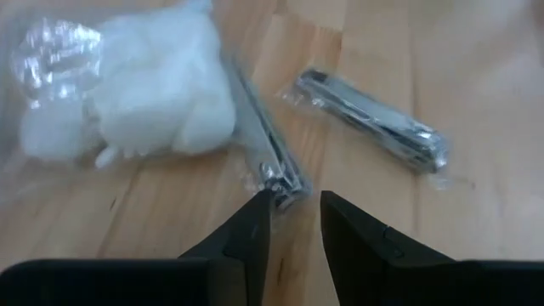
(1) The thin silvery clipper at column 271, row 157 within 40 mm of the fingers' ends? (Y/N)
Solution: Y.
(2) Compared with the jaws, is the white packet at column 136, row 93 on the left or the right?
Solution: Left.
